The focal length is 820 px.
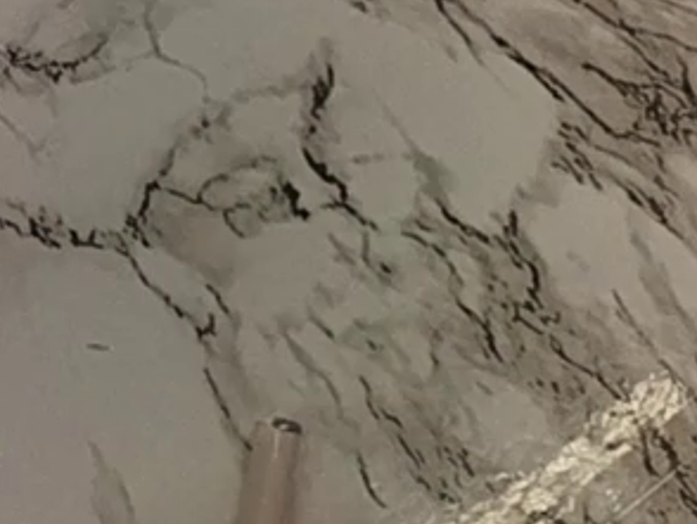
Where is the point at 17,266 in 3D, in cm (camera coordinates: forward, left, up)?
(11.9, 5.1, -0.1)

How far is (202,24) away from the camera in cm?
13.9

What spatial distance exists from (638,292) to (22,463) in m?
0.094

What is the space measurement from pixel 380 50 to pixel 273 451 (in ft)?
0.229

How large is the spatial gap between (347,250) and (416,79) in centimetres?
3.4

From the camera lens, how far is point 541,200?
0.126 metres

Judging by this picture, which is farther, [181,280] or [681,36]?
[681,36]

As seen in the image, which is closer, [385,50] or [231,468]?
[231,468]

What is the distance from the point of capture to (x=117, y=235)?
0.400 feet

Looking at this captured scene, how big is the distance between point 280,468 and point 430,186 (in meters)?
0.049

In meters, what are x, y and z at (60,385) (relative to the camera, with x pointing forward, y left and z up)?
(0.112, 0.041, -0.018)

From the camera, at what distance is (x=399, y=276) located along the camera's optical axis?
12.0 centimetres

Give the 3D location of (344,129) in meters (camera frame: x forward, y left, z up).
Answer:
(0.130, 0.001, 0.021)

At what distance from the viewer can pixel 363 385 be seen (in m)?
0.113

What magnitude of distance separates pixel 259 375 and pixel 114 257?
29 mm

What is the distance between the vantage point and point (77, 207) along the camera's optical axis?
0.124 metres

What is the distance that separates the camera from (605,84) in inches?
5.32

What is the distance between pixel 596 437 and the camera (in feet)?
0.363

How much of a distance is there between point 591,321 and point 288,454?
1.89 inches

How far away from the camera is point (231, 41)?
5.42 inches

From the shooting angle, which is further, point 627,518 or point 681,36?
point 681,36
